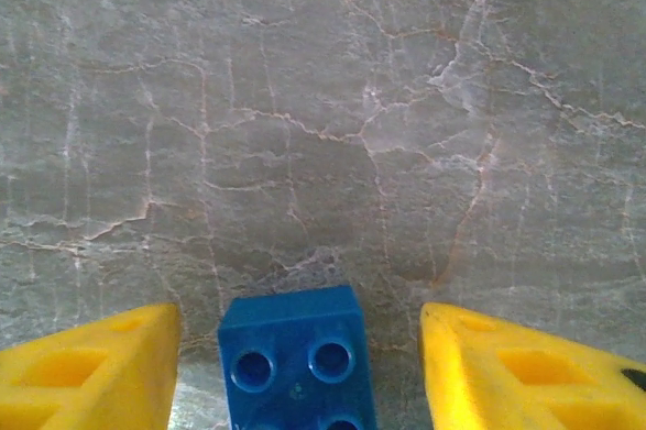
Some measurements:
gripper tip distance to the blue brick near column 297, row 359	0.3 in
